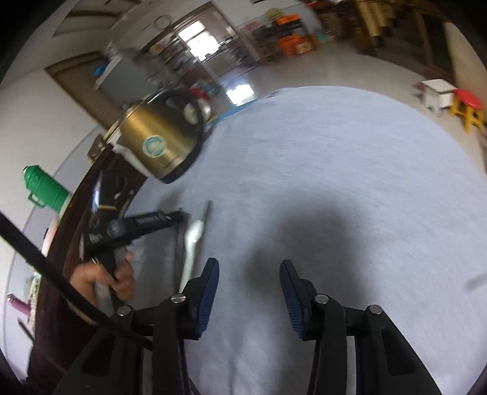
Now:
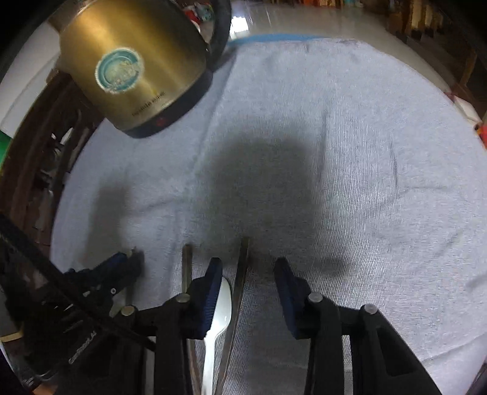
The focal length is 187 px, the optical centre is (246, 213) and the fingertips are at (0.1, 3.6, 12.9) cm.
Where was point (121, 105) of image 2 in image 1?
[158, 163]
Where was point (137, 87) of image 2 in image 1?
[164, 153]
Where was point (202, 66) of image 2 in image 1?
[195, 139]
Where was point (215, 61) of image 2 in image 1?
[201, 136]
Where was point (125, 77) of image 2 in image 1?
[158, 149]
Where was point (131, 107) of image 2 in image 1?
[163, 163]
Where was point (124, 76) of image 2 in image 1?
[157, 149]
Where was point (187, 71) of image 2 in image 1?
[187, 143]
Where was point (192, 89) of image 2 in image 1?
[192, 152]
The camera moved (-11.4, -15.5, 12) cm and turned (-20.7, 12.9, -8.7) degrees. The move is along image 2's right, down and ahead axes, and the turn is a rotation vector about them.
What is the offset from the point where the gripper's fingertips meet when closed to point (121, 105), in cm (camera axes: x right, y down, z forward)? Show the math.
In image 1: (158, 163)
Lens distortion: too large to triangulate
Depth ≈ 15.0 cm
Right of the camera ≈ -14.3 cm
Down from the camera ≈ -12.4 cm
Offset = (right, down, depth) - fingertips = (-14.3, -12.4, 15.0) - (0.1, 3.6, 12.9) = (-14.4, -16.0, 2.1) cm
If I closed now, would that point be between the fingertips? no
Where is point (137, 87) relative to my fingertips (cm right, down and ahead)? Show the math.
In image 1: (164, 153)
Lens distortion: too large to triangulate
Depth ≈ 13.7 cm
Right of the camera ≈ -11.5 cm
Down from the camera ≈ -13.3 cm
Offset = (right, down, depth) - fingertips = (-11.5, -13.3, 13.7) - (0.1, 3.6, 12.9) = (-11.6, -16.9, 0.8) cm
If I closed now, would that point be between the fingertips? no
